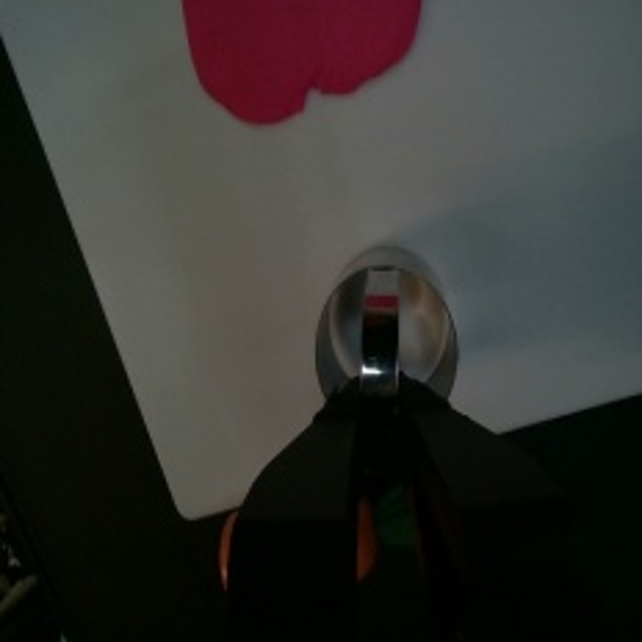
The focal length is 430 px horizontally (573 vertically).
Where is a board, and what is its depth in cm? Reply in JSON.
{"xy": [527, 192], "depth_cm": 18.0}
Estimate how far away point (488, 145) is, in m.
0.177
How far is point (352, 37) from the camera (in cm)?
17.2
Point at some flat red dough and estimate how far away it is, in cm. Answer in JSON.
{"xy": [300, 48], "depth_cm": 17.5}
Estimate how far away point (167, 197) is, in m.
0.193
